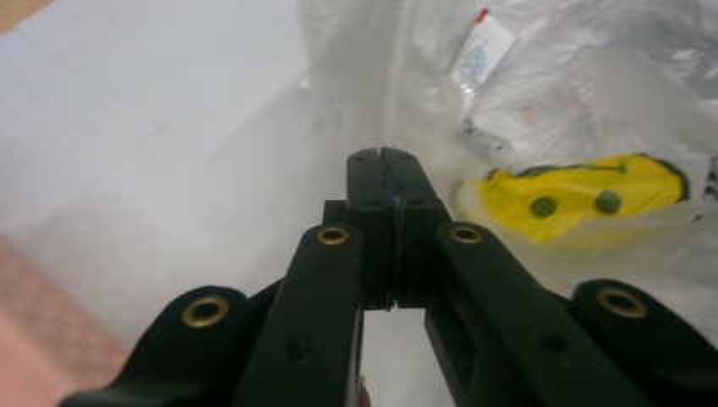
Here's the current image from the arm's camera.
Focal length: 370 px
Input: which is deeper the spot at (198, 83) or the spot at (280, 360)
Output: the spot at (198, 83)
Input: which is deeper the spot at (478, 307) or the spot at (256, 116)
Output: the spot at (256, 116)
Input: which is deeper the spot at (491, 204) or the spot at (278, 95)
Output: the spot at (278, 95)
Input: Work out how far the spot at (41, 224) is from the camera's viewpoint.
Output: 20.7 centimetres
